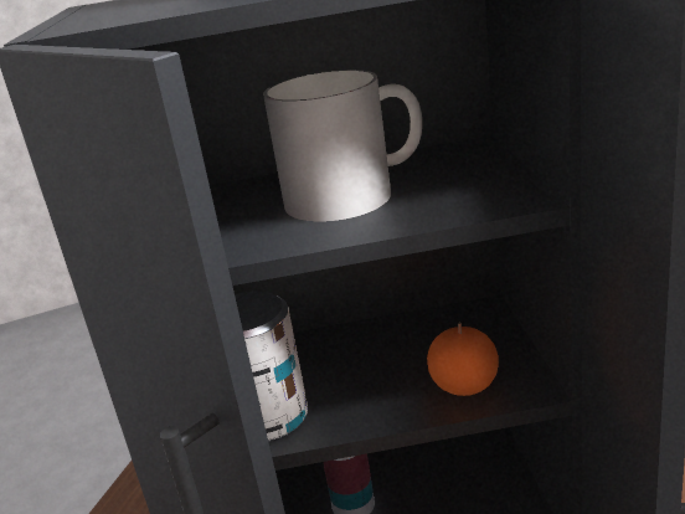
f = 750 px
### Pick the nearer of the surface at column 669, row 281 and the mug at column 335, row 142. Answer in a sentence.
In this photo, of the surface at column 669, row 281 and the mug at column 335, row 142, the one closer to the camera is the surface at column 669, row 281.

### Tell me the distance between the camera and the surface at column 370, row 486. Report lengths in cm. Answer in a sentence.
The surface at column 370, row 486 appears at a camera distance of 77.6 cm.

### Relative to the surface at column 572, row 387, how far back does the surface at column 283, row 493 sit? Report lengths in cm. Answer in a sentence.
The additional distance from the camera to the surface at column 283, row 493, beyond the surface at column 572, row 387, is 20.5 cm.

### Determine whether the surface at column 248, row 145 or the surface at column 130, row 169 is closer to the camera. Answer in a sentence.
Out of the surface at column 248, row 145 and the surface at column 130, row 169, closest to the camera is the surface at column 130, row 169.

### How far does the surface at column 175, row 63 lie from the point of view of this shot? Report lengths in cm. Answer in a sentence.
The depth of the surface at column 175, row 63 is 34.2 cm.

